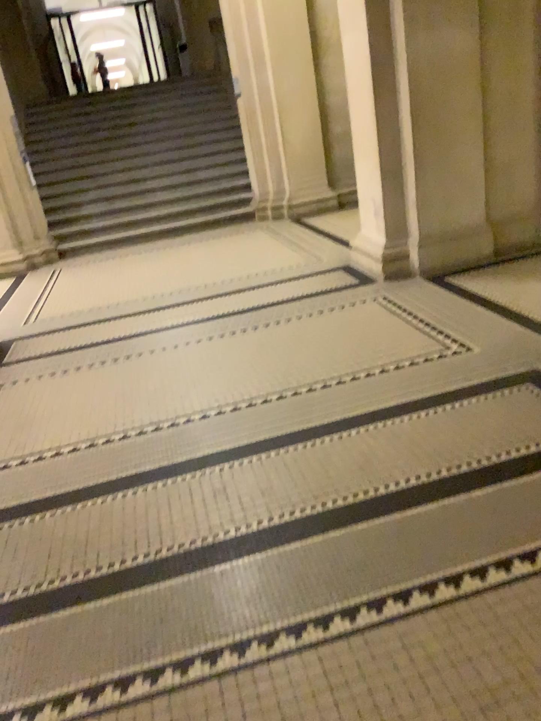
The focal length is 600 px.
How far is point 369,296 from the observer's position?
450 centimetres

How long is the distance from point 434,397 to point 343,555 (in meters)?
1.14

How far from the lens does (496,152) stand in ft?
14.6

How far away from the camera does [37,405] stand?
352 cm

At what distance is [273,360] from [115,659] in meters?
2.12

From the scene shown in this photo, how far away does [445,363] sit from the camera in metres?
3.19

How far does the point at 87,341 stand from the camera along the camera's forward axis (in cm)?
456

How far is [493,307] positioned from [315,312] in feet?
3.94

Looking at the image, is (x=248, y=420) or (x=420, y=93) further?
(x=420, y=93)

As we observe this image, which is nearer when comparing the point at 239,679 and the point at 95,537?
the point at 239,679

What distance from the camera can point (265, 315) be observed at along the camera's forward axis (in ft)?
14.6

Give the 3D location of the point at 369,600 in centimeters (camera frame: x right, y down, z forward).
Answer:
(29, 72, 174)

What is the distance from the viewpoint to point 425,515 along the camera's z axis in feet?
6.73

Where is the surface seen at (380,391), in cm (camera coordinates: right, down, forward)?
(56, 19, 300)

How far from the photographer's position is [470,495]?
2.11 m

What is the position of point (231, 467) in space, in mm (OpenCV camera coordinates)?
(-162, 487, 2541)

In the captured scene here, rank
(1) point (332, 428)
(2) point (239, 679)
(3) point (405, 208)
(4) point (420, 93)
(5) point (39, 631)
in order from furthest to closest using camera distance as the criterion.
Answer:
1. (3) point (405, 208)
2. (4) point (420, 93)
3. (1) point (332, 428)
4. (5) point (39, 631)
5. (2) point (239, 679)

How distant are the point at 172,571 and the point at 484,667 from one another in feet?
3.27

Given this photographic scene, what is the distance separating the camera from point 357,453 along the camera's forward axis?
2.49 metres

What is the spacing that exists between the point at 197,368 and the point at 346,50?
2529 mm

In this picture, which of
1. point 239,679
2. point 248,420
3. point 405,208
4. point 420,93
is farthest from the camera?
point 405,208

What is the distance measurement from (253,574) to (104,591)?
1.61ft
